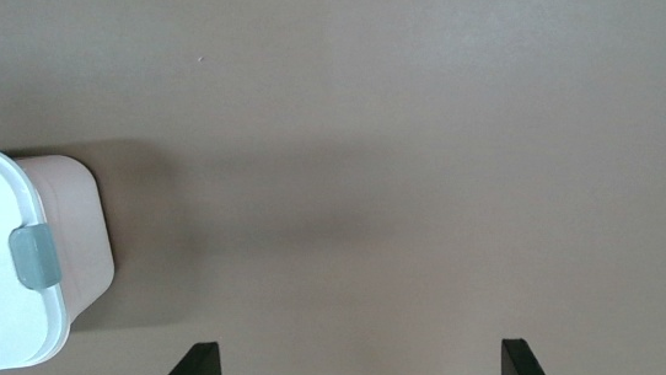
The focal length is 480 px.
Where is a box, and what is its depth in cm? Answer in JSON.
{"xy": [35, 262], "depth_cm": 47.3}
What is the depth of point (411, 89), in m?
0.578
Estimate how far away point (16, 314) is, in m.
0.486
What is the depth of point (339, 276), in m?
0.633
